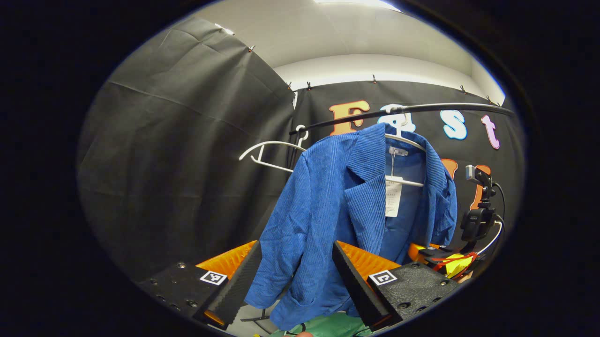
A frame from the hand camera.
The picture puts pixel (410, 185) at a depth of 23.5cm.
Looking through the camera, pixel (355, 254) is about 11.1cm away.
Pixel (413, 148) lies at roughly 24.5cm from the camera.
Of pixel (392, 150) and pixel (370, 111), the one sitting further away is pixel (370, 111).
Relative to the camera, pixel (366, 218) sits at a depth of 20.8cm.
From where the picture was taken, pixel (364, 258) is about 10.0cm away.
